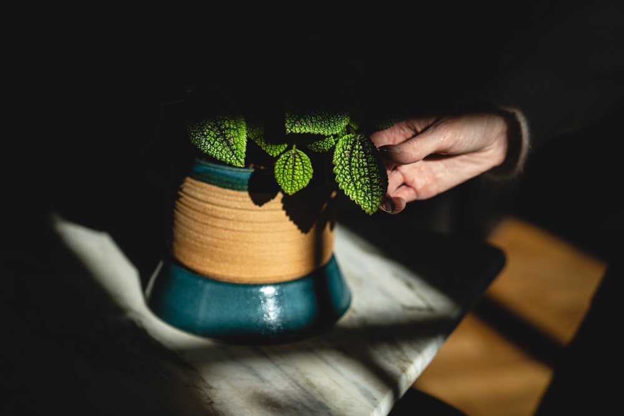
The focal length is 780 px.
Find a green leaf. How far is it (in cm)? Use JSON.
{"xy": [360, 171], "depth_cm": 58.6}
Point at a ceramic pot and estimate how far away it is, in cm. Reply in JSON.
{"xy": [248, 260], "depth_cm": 65.6}
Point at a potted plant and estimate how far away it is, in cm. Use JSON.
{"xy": [266, 203], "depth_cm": 63.7}
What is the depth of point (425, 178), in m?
0.80
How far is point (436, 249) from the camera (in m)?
0.89
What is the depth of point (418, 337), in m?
0.72
